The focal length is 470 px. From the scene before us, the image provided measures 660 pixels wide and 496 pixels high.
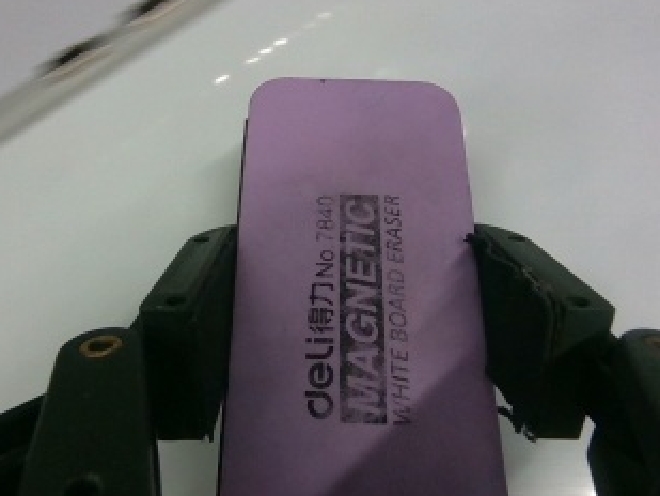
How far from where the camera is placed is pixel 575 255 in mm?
126

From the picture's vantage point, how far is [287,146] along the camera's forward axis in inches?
3.77

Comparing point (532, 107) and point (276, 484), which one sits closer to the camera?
point (276, 484)

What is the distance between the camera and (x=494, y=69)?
14.9 cm

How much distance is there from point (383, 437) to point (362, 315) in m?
0.020

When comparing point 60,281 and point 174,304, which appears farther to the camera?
point 60,281

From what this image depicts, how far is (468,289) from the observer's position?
0.283 feet

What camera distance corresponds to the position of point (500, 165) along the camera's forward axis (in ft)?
0.447

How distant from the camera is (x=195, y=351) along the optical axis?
67 millimetres

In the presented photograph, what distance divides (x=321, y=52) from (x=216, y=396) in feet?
0.395

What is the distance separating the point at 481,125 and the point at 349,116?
0.197 feet

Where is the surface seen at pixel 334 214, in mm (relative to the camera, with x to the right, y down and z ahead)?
(1, -6, 90)

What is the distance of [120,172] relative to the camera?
0.142 meters

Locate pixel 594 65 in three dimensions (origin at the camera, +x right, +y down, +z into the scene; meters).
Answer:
(0.083, -0.057, 0.148)

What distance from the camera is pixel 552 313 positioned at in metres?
0.067

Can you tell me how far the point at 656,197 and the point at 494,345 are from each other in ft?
0.277

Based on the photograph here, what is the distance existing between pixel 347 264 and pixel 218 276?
0.024 metres

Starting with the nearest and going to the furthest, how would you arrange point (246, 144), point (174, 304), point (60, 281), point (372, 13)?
point (174, 304), point (246, 144), point (60, 281), point (372, 13)

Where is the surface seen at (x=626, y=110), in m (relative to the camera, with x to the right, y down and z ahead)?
(0.088, -0.041, 0.141)

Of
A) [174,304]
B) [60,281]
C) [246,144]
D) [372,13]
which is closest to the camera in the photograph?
[174,304]

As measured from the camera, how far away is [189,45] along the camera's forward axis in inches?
6.23

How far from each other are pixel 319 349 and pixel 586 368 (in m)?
0.041

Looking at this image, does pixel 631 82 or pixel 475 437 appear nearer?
pixel 475 437
